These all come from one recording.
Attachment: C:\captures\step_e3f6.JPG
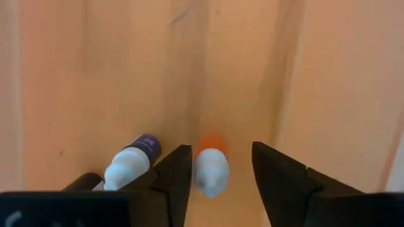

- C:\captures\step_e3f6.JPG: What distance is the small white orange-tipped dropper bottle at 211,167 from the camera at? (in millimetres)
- 93 millimeters
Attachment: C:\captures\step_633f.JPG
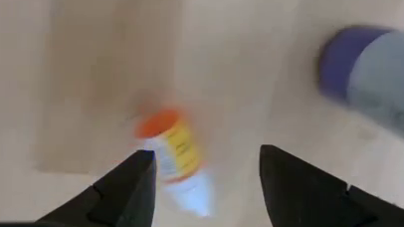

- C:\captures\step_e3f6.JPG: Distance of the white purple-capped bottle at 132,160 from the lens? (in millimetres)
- 94 millimeters
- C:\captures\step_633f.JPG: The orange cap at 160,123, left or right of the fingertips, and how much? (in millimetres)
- 18 millimeters to the left
